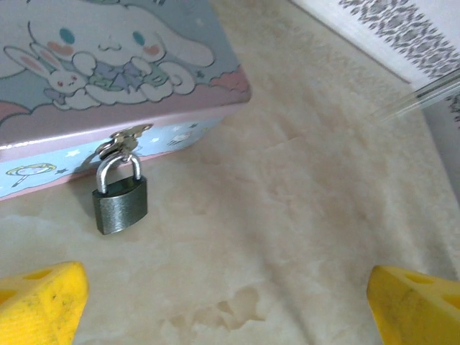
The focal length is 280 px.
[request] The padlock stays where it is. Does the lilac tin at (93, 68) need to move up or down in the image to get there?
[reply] Down
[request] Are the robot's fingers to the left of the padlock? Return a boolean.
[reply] False
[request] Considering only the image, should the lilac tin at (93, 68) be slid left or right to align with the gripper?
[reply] Right
